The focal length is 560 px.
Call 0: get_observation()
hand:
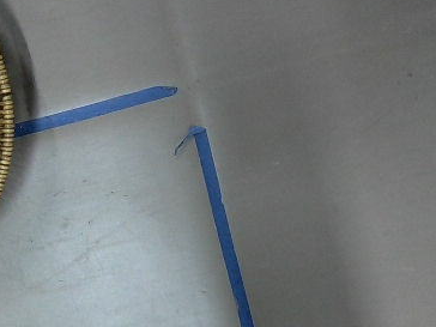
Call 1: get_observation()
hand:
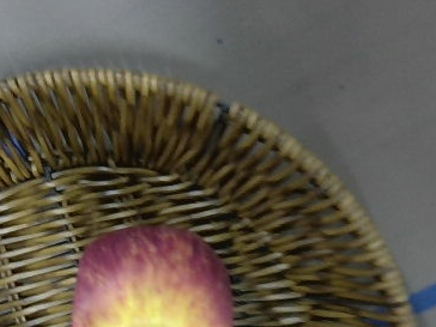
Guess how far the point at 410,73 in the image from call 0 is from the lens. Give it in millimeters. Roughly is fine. 427
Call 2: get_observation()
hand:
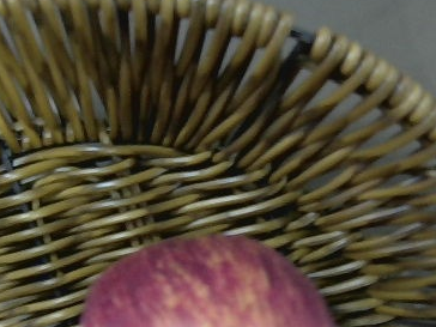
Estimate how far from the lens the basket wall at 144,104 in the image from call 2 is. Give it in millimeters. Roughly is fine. 143
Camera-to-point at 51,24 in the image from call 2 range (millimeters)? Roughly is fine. 117
